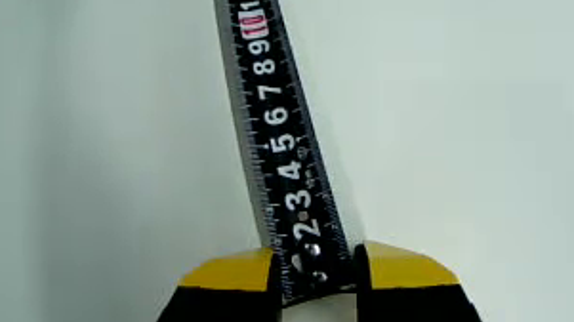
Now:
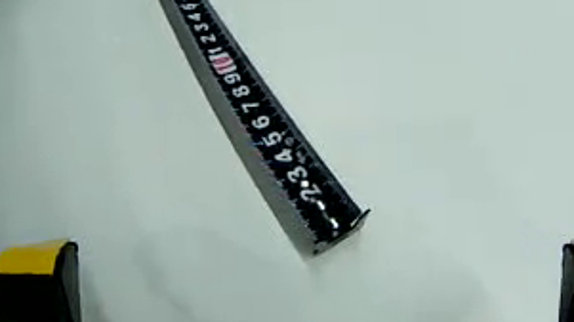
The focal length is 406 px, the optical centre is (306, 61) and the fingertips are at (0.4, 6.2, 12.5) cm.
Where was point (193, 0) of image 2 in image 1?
out of view
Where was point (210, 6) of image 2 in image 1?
out of view
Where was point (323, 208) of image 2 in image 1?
[315, 255]
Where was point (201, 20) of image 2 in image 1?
out of view
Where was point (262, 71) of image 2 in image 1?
[297, 43]
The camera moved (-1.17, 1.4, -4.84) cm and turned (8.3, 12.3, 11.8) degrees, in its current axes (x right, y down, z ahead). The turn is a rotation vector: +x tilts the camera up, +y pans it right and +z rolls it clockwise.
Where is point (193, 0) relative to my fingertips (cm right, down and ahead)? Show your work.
Match in image 1: out of view, so can't triangulate
Depth ≈ 22.8 cm
Right of the camera ≈ -6.6 cm
Down from the camera ≈ -3.5 cm
From the fingertips = (right, down, depth) - fingertips = (-6.6, -3.5, 22.8) - (0.4, 6.2, 12.5) = (-7.0, -9.7, 10.3) cm
If I closed now, would that point be between the fingertips? no
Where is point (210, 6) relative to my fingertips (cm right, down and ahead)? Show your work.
Match in image 1: out of view, so can't triangulate
Depth ≈ 22.4 cm
Right of the camera = (x - centre x) · depth / focal length = (210 - 306) · 22.4 / 406 = -5.3 cm
Down from the camera = (y - centre y) · depth / focal length = (6 - 61) · 22.4 / 406 = -3.0 cm
From the fingertips = (right, down, depth) - fingertips = (-5.3, -3.0, 22.4) - (0.4, 6.2, 12.5) = (-5.7, -9.2, 9.9) cm
If I closed now, would that point be between the fingertips? no
